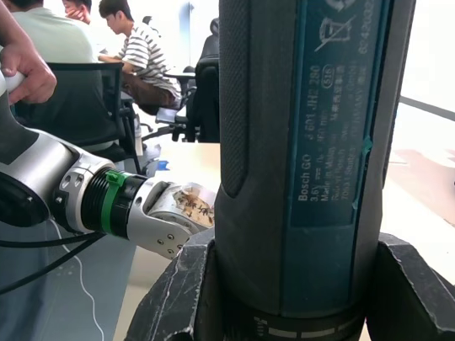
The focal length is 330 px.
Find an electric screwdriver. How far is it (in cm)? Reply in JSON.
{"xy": [311, 67], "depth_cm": 5.5}
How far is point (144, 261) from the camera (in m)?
0.33
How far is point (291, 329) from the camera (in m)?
0.07
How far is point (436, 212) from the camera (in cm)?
50.3
